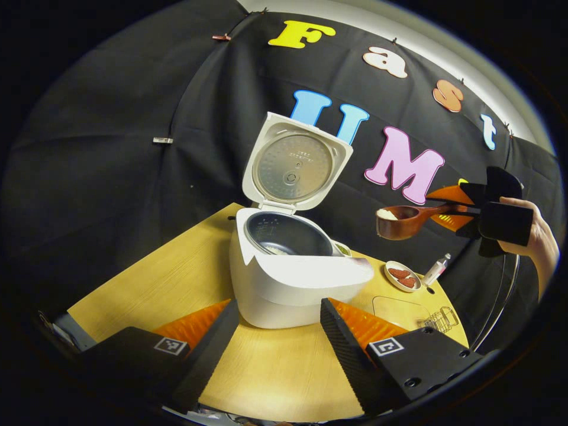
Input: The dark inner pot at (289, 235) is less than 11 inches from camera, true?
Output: no
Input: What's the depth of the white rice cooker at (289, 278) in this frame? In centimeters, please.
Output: approx. 22.3 centimeters
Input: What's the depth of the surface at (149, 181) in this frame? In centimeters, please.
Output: approx. 69.7 centimeters
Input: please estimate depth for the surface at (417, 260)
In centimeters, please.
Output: approx. 82.2 centimeters
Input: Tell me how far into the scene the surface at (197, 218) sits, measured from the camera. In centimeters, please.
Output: approx. 90.0 centimeters
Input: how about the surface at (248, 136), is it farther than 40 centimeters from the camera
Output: yes
